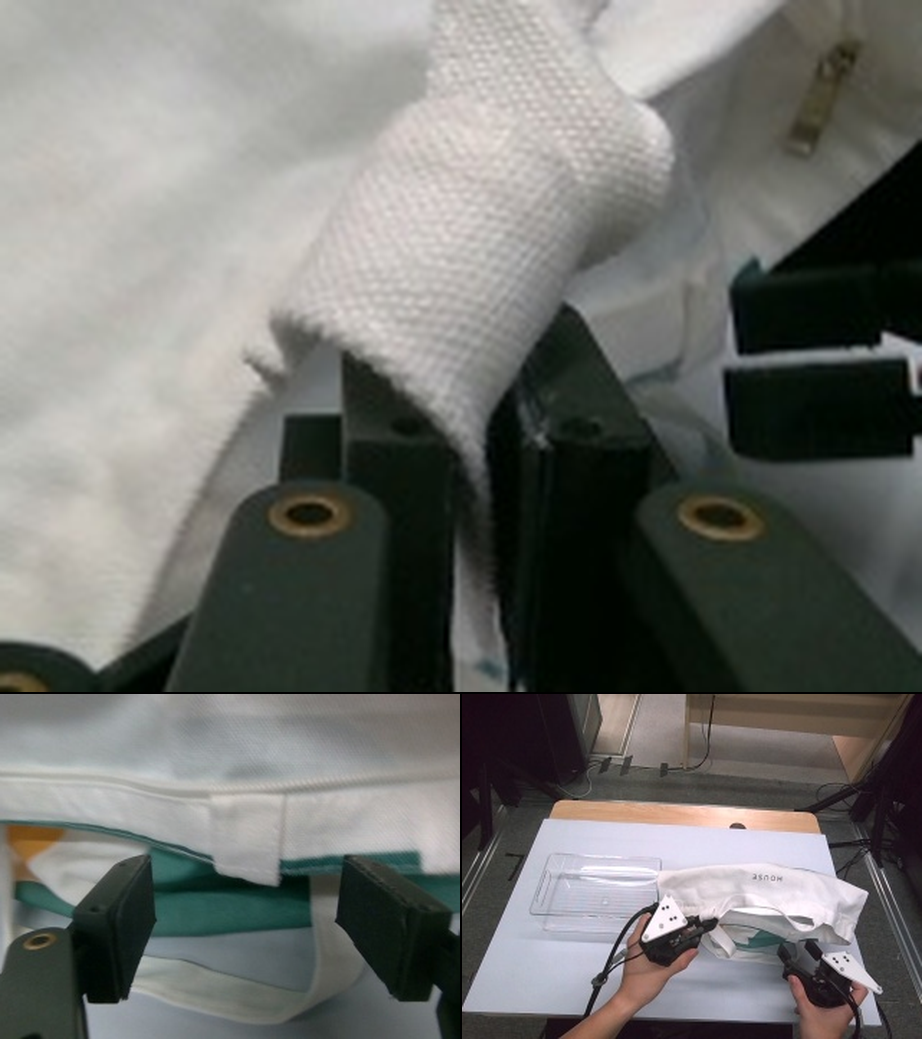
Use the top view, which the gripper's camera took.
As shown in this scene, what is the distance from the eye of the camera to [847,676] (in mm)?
60

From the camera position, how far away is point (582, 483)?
0.265 feet

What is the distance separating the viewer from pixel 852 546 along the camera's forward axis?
0.331m

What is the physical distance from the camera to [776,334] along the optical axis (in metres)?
0.306

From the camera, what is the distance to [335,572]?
65mm

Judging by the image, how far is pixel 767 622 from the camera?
6.4 cm

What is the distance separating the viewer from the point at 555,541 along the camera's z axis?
0.082 m
